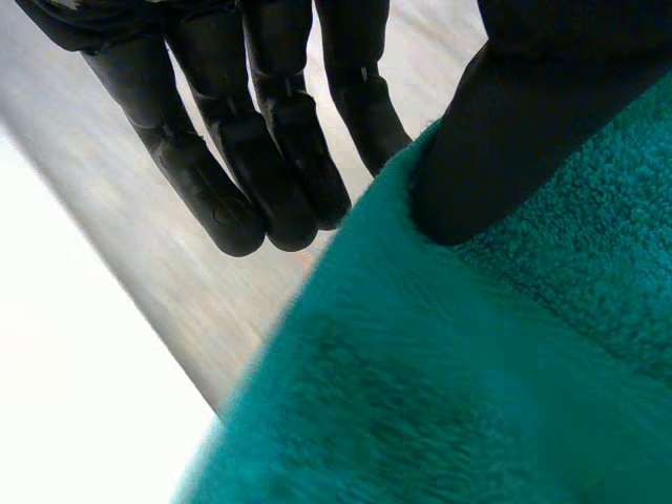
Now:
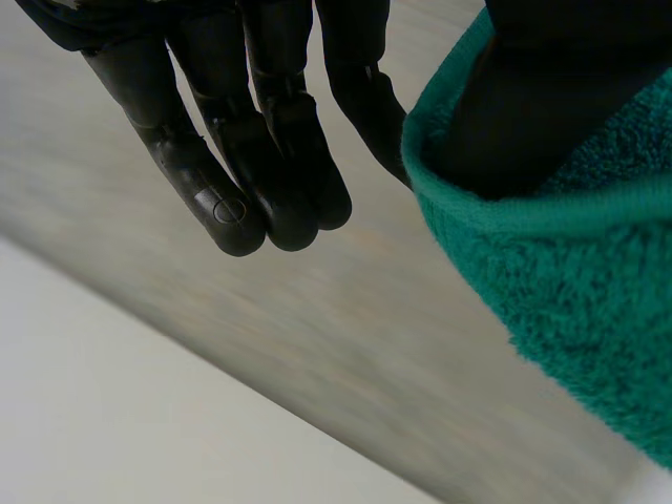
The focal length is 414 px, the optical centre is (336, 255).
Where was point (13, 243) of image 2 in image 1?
[54, 196]
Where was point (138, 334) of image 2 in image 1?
[132, 325]
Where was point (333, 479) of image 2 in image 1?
out of view
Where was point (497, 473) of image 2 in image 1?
out of view
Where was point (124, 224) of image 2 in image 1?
[162, 212]
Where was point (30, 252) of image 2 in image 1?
[66, 210]
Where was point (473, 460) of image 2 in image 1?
out of view
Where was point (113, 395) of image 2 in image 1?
[83, 379]
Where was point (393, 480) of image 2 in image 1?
out of view
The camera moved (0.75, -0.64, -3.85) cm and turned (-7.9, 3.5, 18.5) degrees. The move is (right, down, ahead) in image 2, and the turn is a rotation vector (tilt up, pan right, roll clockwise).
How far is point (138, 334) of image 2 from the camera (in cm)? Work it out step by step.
Match in image 1: (132, 325)
Lens distortion: small
Corrected for the turn = (132, 325) rotated by (7.9, -3.5, -18.5) degrees = (130, 335)
Parallax in x = 130 − 138 = -8 px, too small to triangulate
Depth ≈ 61.4 cm
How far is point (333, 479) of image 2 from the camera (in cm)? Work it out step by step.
Match in image 1: out of view, so can't triangulate
Depth ≈ 53.2 cm
